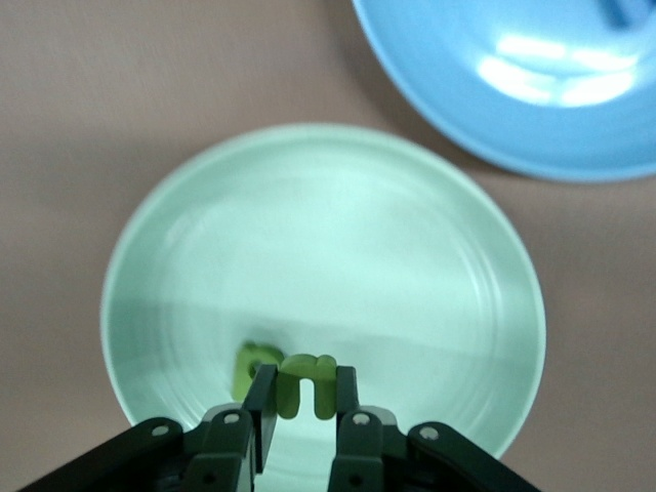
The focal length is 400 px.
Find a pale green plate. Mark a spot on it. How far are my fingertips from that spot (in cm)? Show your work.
Where the fingertips would meet: pixel (306, 400), depth ≈ 16.4 cm
Pale green plate: pixel (318, 240), depth ≈ 18.7 cm
Ahead = object depth - fingertip depth = 18.7 - 16.4 = 2.3 cm
Right of the fingertips ≈ 0.4 cm
Down from the fingertips ≈ -6.7 cm
Distance = sqrt(ahead^2 + right^2 + down^2) = sqrt(2.3^2 + 0.4^2 + (-6.7)^2) = 7.1 cm
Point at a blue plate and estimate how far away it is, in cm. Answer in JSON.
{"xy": [540, 86], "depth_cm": 16.4}
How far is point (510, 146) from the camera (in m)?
0.161
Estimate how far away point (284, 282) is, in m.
0.193
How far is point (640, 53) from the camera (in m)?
0.158
